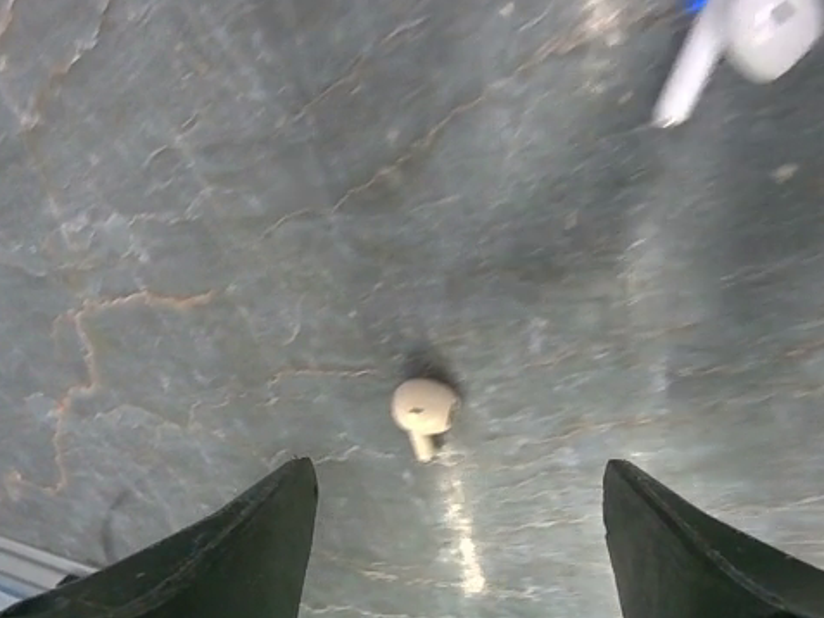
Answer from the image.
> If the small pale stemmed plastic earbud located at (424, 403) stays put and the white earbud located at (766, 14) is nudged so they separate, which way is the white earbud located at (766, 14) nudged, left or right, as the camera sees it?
right
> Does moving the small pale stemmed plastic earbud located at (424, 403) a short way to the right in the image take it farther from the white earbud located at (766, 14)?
no
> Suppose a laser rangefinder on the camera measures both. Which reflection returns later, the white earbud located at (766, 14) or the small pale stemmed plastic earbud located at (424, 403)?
the small pale stemmed plastic earbud
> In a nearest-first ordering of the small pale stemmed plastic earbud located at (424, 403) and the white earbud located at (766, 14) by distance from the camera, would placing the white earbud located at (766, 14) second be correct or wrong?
wrong
